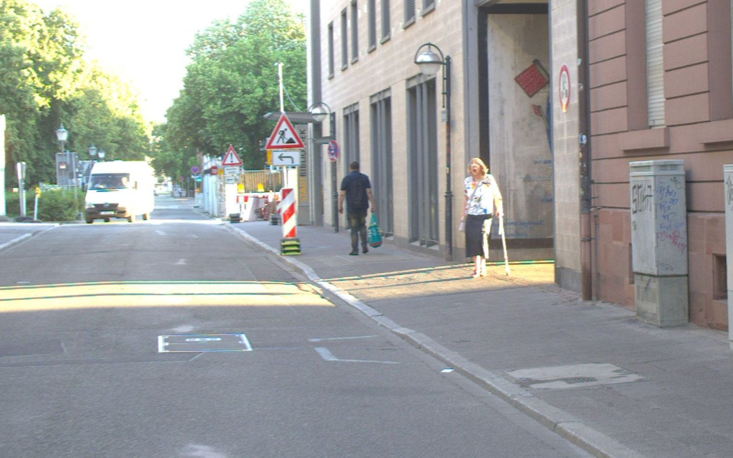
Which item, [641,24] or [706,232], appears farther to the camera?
[641,24]

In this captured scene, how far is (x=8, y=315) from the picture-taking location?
65.8 ft

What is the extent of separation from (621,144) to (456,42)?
36.8 ft

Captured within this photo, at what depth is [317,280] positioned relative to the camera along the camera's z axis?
2674cm

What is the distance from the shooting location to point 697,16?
15811mm

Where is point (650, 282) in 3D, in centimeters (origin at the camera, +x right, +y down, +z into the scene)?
(274, 51, 1629)

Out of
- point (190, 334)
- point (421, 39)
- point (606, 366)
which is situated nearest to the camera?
point (606, 366)

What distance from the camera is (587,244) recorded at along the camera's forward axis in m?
20.2

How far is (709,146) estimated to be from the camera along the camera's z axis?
51.1ft

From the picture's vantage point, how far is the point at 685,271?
15721mm

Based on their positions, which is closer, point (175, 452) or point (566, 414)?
point (175, 452)

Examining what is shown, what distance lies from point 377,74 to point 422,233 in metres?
7.80

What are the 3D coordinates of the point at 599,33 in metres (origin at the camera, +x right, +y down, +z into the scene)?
(2.66, -2.22, 19.24)

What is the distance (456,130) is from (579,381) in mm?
17366

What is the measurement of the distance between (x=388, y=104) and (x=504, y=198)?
15970mm

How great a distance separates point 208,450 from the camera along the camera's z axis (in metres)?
9.73

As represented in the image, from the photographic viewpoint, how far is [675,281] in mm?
15701

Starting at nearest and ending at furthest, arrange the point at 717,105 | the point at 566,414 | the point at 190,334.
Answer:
the point at 566,414
the point at 717,105
the point at 190,334

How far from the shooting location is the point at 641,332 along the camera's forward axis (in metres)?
15.5

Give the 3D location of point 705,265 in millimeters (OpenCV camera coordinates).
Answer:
(3116, 334, 15542)

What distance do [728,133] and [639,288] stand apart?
334 cm

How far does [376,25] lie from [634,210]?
77.1ft

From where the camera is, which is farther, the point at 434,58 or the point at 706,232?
the point at 434,58
